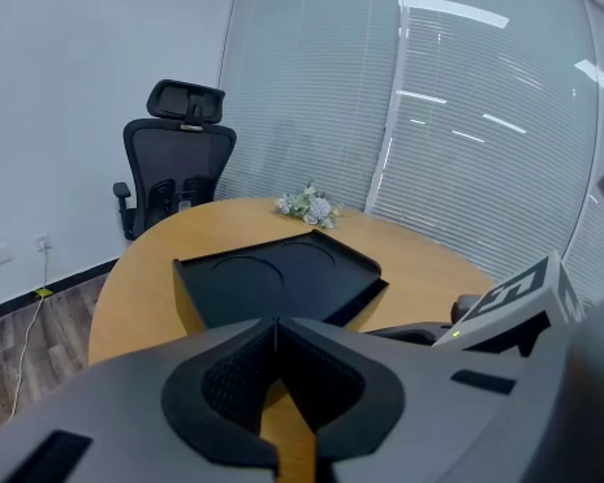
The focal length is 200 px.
The camera sees the point at (365, 104) at a depth of 77 centimeters.
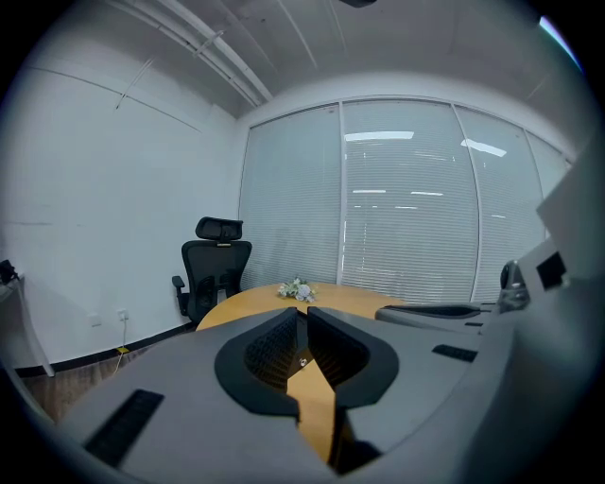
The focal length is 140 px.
The camera sees the point at (386, 241) at a depth of 92 centimeters.
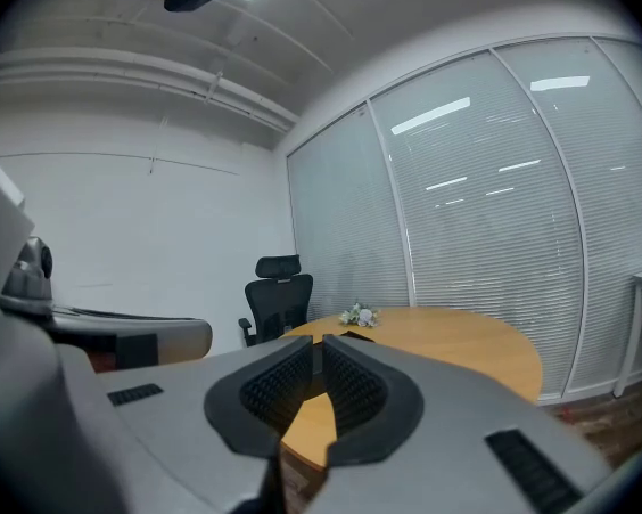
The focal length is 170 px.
The camera sees the point at (281, 306) at a depth of 123 centimeters.
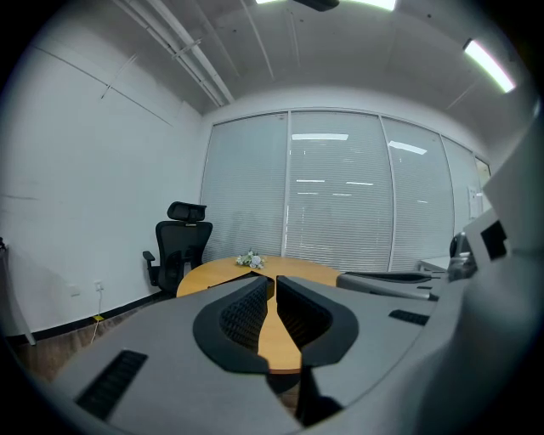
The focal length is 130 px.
The camera sees the point at (243, 132) at a depth of 140 centimeters.
